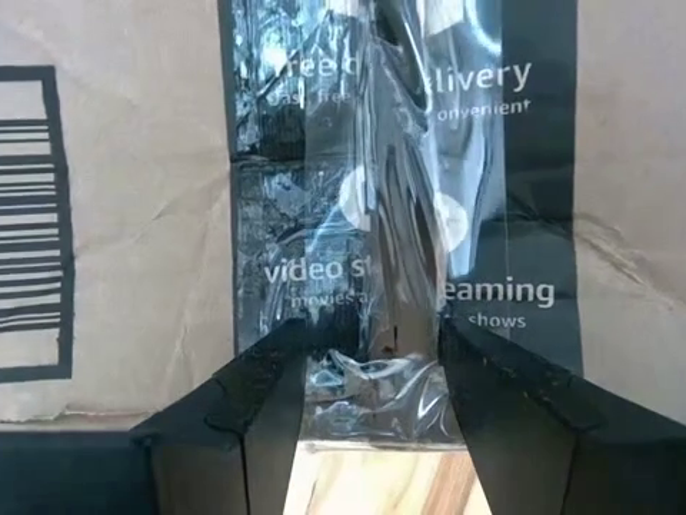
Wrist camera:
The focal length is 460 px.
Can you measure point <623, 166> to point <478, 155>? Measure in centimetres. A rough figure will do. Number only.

3

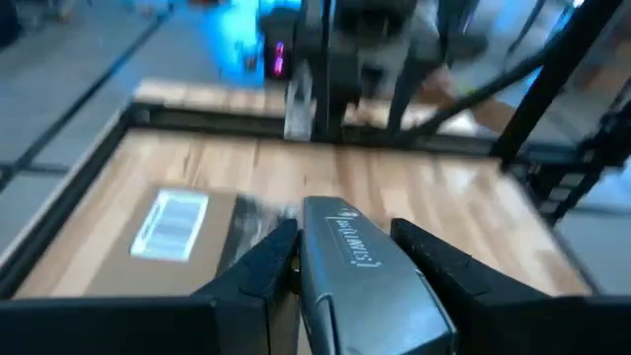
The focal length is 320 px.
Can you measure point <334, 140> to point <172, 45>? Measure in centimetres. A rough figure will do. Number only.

285

